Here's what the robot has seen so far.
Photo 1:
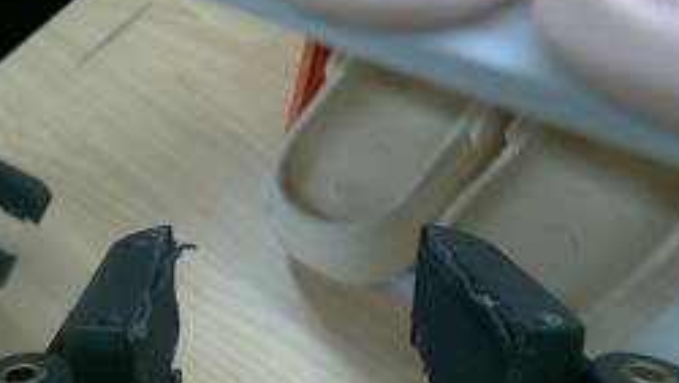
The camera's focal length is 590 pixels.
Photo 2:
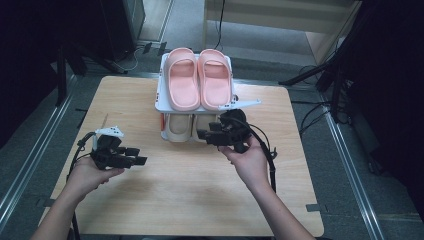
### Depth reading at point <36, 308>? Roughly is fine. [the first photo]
~328 mm

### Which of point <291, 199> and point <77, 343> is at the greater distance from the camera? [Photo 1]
Point <291, 199>

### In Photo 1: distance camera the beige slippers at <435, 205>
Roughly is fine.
~273 mm

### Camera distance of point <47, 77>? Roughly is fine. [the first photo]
~450 mm

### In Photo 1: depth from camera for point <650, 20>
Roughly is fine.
~160 mm

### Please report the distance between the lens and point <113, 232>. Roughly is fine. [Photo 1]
~354 mm

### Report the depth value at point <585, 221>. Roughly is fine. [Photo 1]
~273 mm

